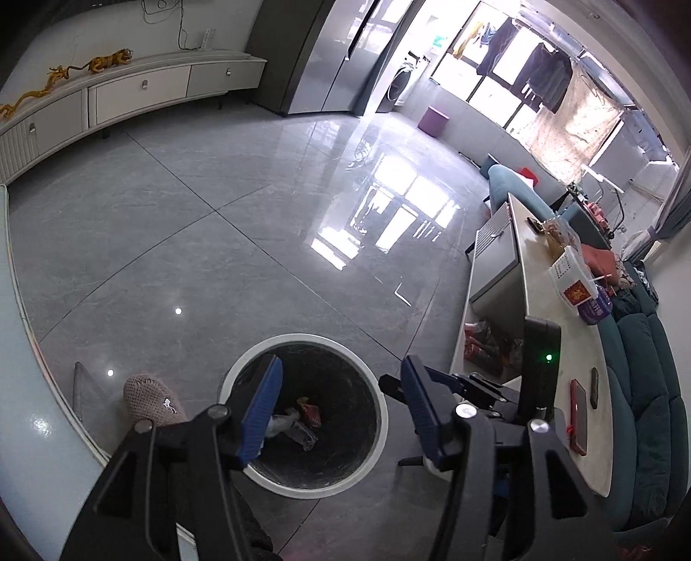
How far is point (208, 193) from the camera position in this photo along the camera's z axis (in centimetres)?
86.0

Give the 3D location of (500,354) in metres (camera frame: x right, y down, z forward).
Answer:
(0.500, 0.202, 0.713)

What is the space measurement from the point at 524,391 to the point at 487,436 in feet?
0.372

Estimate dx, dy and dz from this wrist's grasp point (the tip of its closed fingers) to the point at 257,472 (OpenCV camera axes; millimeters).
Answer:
(-107, 195, 134)

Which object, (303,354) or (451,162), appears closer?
(303,354)

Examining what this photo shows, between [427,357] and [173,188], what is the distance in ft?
3.631

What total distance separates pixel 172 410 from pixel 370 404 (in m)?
0.387

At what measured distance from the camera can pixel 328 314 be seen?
77.6cm

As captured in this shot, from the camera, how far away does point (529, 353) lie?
140 millimetres

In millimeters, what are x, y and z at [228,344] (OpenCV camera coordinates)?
(-280, 132, 603)

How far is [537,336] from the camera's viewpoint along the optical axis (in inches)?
5.41

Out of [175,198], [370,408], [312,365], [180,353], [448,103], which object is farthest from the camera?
[448,103]

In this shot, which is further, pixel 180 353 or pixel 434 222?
pixel 434 222

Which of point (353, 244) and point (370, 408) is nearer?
point (370, 408)

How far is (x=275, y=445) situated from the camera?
46.2 cm

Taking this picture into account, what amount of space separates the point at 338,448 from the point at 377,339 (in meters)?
0.410

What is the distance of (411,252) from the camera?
3.700 feet

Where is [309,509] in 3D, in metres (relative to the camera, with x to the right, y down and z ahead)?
(-0.072, 0.495, 0.446)

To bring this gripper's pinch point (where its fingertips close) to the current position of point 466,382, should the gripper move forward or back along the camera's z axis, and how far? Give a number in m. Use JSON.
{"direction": "forward", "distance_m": 0.105}

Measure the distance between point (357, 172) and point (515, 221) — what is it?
897 millimetres

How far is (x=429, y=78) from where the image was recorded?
257.6 centimetres

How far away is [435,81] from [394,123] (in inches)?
44.03

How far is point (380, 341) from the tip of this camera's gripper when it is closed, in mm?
685

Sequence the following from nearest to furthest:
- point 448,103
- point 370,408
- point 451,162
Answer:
point 370,408 → point 451,162 → point 448,103

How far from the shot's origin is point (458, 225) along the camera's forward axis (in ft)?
5.009

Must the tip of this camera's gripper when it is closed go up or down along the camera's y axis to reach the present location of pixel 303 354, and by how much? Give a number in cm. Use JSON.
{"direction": "down", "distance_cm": 6.8}

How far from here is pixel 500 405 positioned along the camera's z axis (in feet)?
0.609
